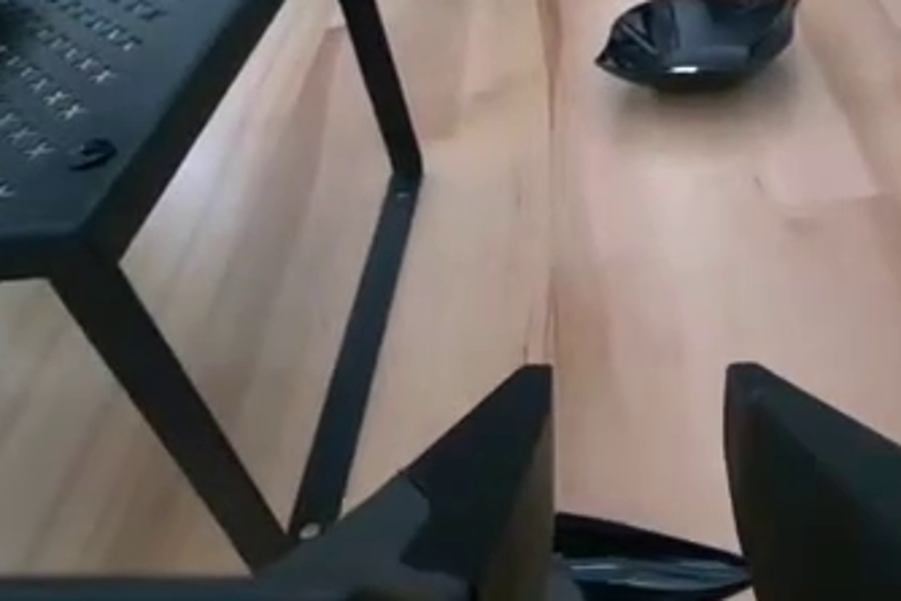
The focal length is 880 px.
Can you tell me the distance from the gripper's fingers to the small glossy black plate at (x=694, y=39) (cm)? 35.6 cm
